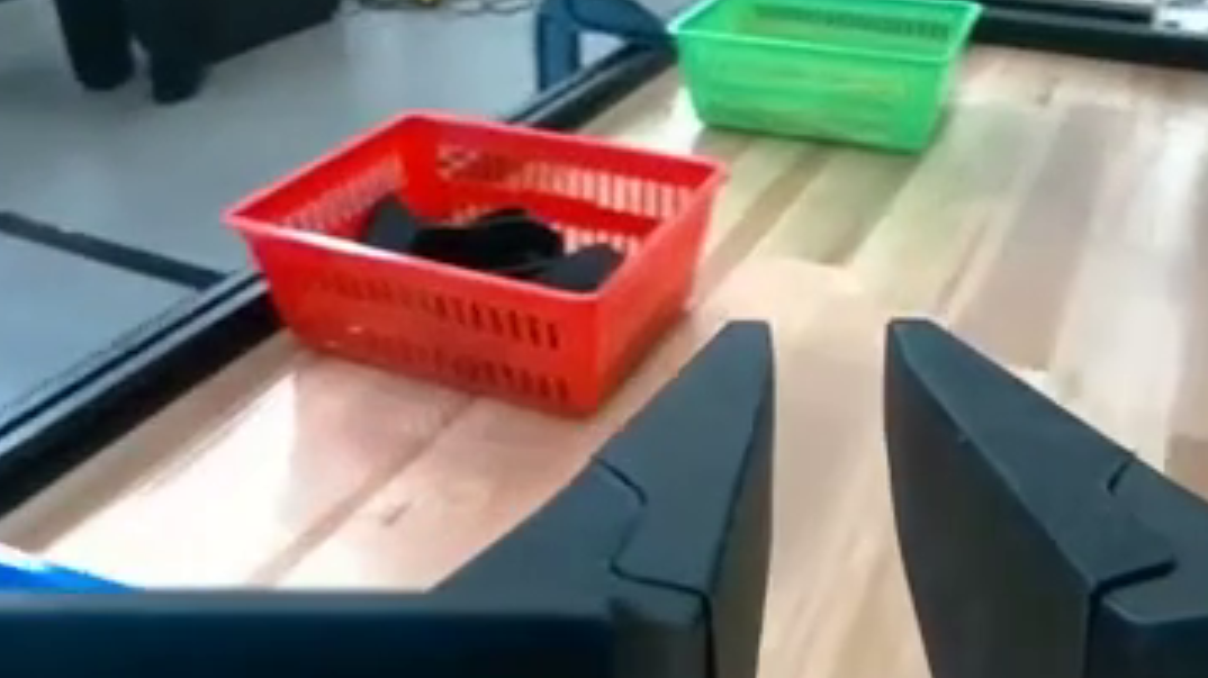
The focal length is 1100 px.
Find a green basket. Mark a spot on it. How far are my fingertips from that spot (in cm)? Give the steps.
Where the fingertips would meet: at (840, 376), depth: about 11.0 cm
Green basket: at (818, 75), depth: about 56.2 cm
Forward = object depth - fingertip depth = 56.2 - 11.0 = 45.2 cm
Right of the fingertips: about 3.0 cm
Down from the fingertips: about -7.5 cm
Straight-line distance = sqrt(forward^2 + right^2 + down^2) = sqrt(45.2^2 + 3.0^2 + (-7.5)^2) = 45.9 cm
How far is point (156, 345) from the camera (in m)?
0.373
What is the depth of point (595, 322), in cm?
34.2
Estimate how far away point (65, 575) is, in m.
0.232
